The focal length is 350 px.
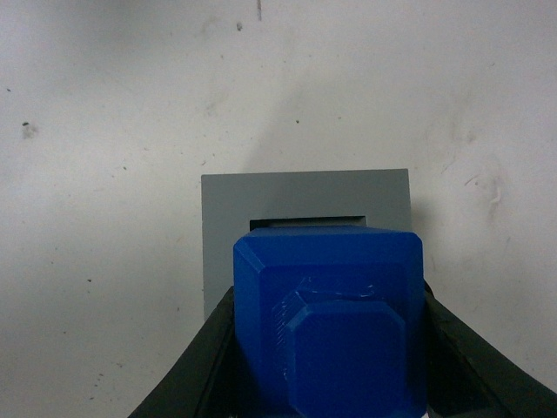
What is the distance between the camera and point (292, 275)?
0.244ft

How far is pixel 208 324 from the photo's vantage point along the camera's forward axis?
0.259 feet

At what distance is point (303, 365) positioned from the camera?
6.7cm

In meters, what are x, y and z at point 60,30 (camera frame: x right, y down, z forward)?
(-0.149, -0.125, 0.234)

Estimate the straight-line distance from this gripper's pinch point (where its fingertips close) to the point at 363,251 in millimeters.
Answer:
29

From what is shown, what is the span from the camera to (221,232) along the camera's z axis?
145mm

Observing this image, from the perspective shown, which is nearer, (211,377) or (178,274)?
(211,377)

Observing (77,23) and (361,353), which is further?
(77,23)

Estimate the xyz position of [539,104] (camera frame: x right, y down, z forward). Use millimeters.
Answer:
(181, -76, 239)

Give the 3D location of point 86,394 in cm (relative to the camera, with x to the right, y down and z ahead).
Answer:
(-11.9, 11.2, 21.3)

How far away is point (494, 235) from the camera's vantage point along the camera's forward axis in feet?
0.751

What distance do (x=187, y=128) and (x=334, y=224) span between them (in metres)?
0.131

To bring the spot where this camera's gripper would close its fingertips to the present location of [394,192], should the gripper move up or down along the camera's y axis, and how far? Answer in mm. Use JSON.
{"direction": "up", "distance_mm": 32}

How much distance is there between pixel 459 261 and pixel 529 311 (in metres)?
0.056

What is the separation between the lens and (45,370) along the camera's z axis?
21.3 cm

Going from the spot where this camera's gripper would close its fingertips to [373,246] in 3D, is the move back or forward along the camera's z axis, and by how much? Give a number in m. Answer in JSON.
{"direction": "back", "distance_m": 0.022}

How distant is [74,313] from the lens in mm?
217

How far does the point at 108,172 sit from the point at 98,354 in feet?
0.379

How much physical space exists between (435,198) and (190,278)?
0.554 ft

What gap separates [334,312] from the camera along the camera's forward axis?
6.7 centimetres

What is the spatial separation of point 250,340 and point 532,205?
23.9cm

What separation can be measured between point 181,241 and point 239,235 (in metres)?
0.091

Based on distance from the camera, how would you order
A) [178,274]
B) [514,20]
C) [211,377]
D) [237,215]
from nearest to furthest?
[211,377] → [237,215] → [178,274] → [514,20]

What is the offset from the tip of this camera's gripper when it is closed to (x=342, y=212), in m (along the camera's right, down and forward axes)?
(0.019, -0.023, 0.047)

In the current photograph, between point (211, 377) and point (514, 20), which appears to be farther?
point (514, 20)

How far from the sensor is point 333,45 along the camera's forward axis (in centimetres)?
23.8

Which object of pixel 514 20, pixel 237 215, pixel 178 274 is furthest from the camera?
pixel 514 20
